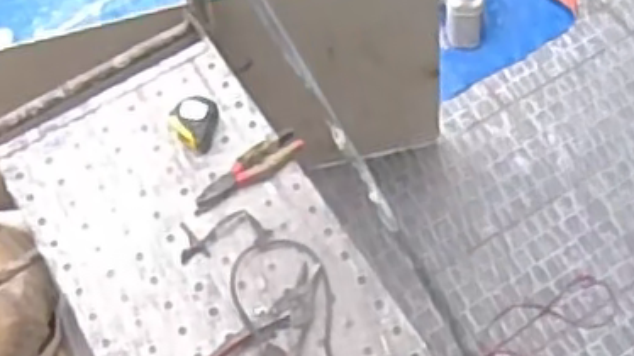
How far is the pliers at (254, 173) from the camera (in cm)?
167.6
